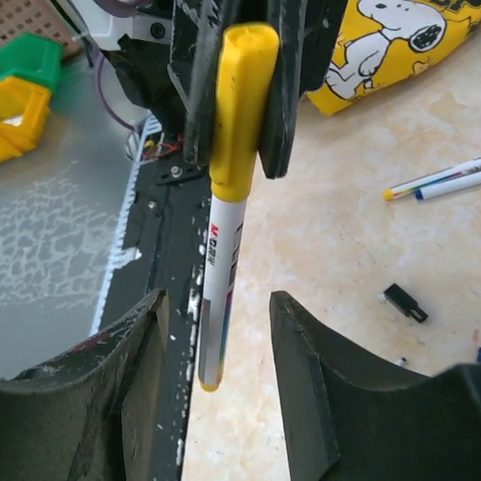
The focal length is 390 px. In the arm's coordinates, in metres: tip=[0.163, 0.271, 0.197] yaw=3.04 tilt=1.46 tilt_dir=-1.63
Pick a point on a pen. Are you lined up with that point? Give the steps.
Pen: pixel (250, 44)
Where the gripper would land if lowered vertically: (321, 394)
Gap right in the image ≈ 0.041 m (as if seen from straight overhead; perspective puts the point's pixel left of the landing spot)
Gap up in the image ≈ 0.016 m
Image right, in the arm's axes = (cos(yaw), sin(yaw)) = (cos(3.04), sin(3.04)) = (-0.995, 0.101)
Image up, in the arm's axes = (-sin(yaw), cos(yaw)) = (-0.101, -0.995)
Move = gap right × image right + gap up × image up = 0.041 × (-0.995, 0.101) + 0.016 × (-0.101, -0.995) = (-0.042, -0.012) m
Goal = tip + move = (0.163, 0.271) + (-0.042, -0.012) = (0.121, 0.259) m
Length of the move = √((-0.042)² + (-0.012)²) = 0.044 m
Lined up (within 0.02 m)? 0.044 ≥ 0.02, so no
